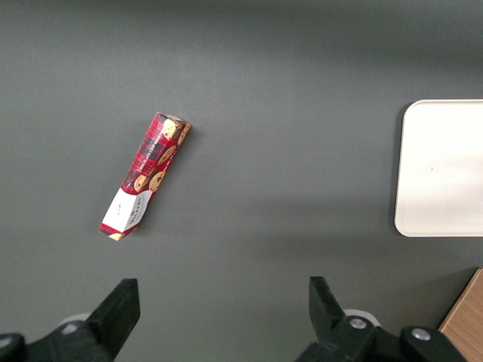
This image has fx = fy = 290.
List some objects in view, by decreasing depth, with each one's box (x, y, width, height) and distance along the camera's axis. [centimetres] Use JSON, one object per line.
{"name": "white tray", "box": [395, 100, 88, 137], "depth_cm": 55.5}
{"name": "red cookie box", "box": [99, 112, 92, 129], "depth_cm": 44.6}

